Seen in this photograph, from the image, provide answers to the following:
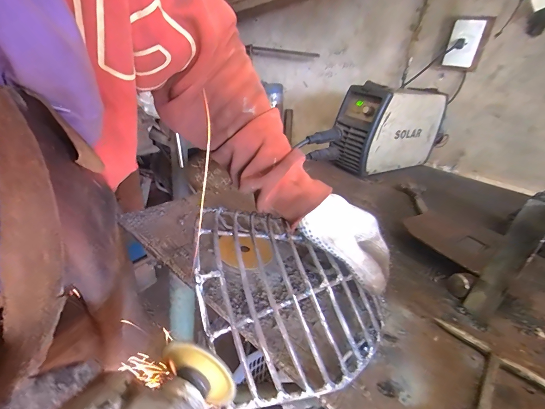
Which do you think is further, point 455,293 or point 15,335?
point 455,293

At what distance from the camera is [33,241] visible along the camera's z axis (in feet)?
0.564

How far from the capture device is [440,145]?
35.27 inches

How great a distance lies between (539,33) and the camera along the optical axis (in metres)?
0.669

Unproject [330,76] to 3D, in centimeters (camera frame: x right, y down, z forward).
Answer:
(21.5, -47.4, 106.2)

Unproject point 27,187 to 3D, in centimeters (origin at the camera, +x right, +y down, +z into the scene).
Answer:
(-13.6, -1.0, 15.9)

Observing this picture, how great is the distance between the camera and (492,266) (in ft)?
1.142

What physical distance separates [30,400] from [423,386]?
32.4 centimetres

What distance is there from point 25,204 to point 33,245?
1.02 inches

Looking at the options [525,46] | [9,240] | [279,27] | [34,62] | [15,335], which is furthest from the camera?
[279,27]

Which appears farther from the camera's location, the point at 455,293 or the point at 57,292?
the point at 455,293

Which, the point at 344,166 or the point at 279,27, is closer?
the point at 344,166

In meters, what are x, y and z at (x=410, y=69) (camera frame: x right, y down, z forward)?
(0.433, -0.425, 0.900)

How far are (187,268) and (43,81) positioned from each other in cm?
27.0

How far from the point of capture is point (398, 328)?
0.350 meters

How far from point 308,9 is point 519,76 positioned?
2.164 ft

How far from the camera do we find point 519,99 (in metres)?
0.755

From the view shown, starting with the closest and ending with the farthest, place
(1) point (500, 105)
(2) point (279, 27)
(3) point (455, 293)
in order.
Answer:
1. (3) point (455, 293)
2. (1) point (500, 105)
3. (2) point (279, 27)

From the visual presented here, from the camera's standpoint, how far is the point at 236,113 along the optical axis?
32.2 cm

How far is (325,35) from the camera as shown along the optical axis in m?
1.009

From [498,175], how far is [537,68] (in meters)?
0.277

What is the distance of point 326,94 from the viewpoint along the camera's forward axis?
1087mm

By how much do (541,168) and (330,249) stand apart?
804 mm
